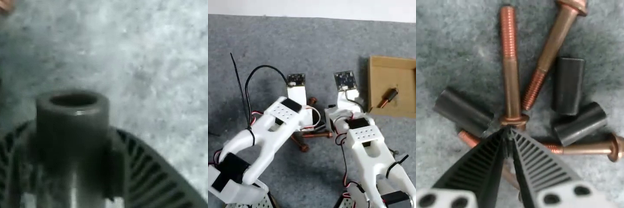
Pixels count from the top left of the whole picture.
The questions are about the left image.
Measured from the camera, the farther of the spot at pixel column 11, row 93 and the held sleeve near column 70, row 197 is the spot at pixel column 11, row 93.
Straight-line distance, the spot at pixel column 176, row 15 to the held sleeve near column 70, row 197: 3.0 inches.
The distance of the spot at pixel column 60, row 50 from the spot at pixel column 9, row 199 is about 2.8 inches.
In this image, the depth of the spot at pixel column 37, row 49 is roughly 6.2 inches.
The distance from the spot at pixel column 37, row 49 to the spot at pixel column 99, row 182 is 2.4 inches.
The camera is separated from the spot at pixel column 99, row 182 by 4.7 inches.
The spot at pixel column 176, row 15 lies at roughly 6.2 inches from the camera.
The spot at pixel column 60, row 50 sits 6.2 inches from the camera.
